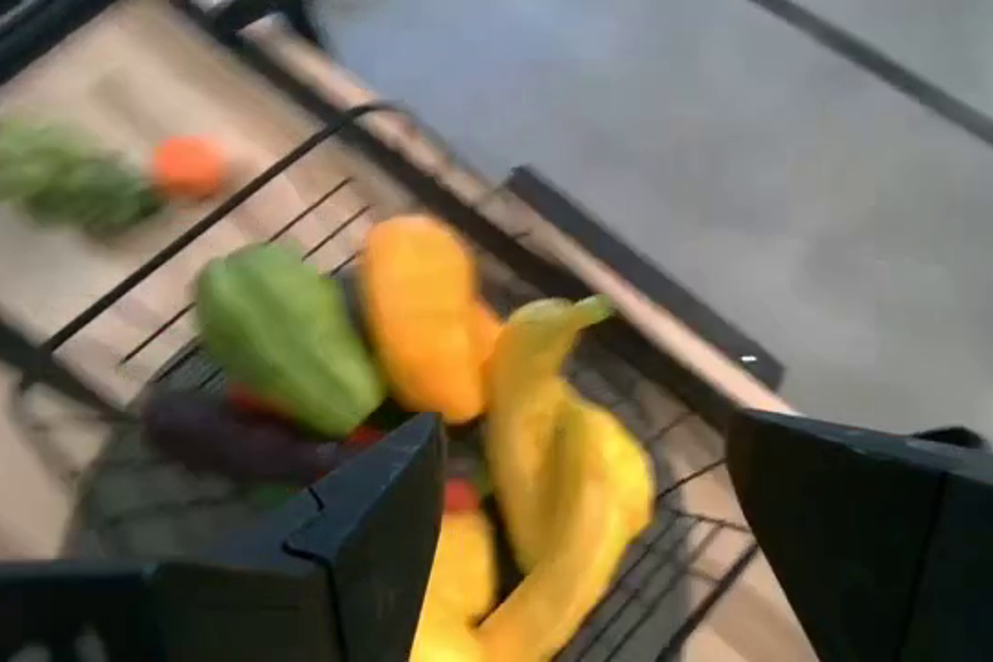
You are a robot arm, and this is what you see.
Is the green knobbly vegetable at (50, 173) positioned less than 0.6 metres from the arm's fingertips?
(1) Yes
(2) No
1
